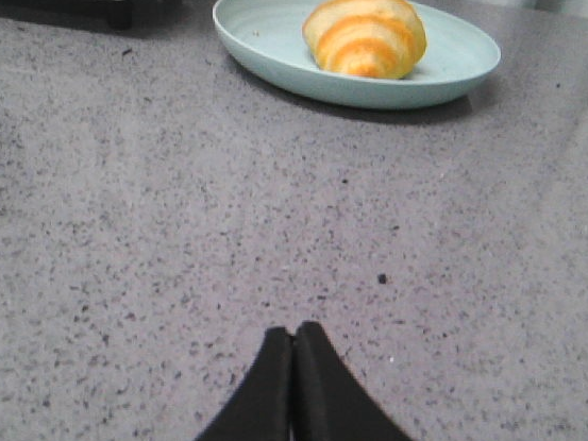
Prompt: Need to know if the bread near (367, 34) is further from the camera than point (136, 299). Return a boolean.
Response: true

